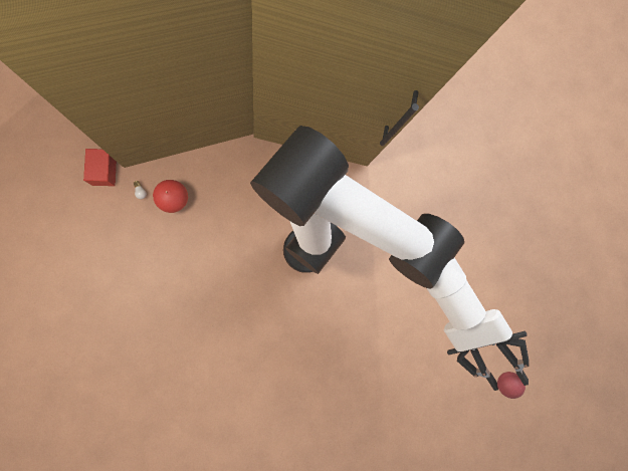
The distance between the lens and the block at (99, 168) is 0.85 m.
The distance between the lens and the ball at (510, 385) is 0.66 m.
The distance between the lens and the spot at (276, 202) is 0.47 m.
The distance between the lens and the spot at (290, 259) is 0.90 m.
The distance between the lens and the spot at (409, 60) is 0.54 m.
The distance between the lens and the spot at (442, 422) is 0.94 m.
